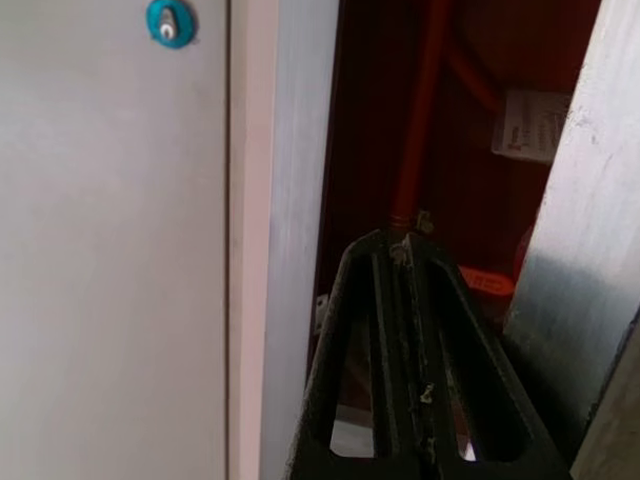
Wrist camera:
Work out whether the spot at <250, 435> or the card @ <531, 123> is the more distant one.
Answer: spot at <250, 435>
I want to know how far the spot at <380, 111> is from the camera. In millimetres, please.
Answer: 549
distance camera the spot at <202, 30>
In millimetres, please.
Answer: 664
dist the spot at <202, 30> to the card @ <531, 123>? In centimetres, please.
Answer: 33.8
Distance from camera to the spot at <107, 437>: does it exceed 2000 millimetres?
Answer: No.
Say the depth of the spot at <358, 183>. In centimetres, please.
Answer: 58.3
